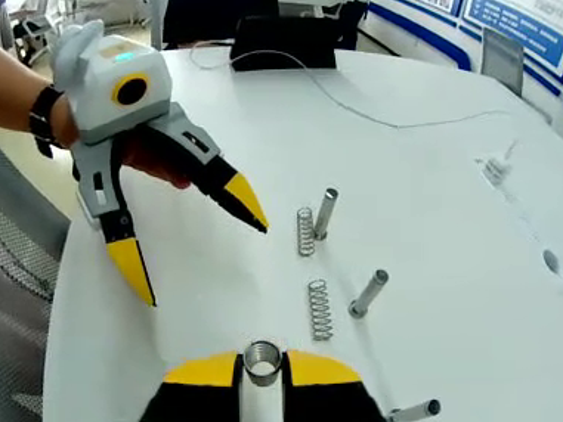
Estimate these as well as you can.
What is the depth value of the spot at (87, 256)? 25.5 cm
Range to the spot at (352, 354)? 22.5 cm
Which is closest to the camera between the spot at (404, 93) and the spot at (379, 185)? the spot at (379, 185)
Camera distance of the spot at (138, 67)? 16.6 cm
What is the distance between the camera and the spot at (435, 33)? 237.2 cm
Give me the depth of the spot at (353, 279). 27.4 cm
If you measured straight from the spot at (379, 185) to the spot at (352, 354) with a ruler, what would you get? 21.3 cm
